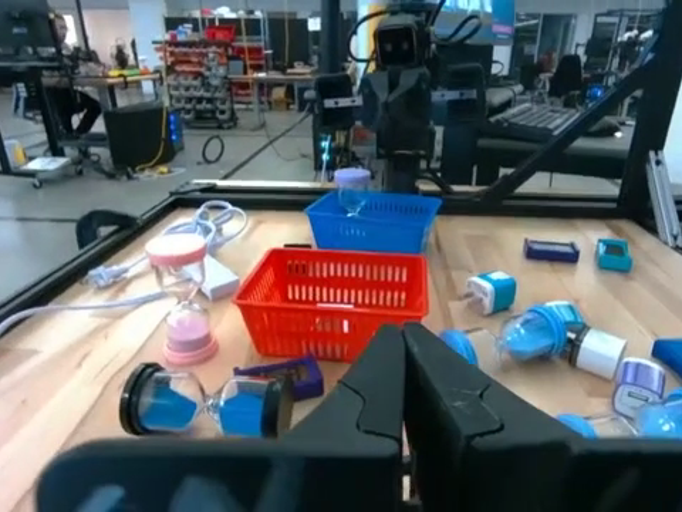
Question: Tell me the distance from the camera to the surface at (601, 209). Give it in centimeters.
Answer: Its depth is about 70.6 centimetres.

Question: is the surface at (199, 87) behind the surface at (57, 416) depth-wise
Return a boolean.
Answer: True

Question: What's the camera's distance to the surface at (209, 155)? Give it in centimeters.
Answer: The surface at (209, 155) sits about 479.0 centimetres away.

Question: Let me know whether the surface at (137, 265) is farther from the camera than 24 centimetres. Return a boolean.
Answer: True

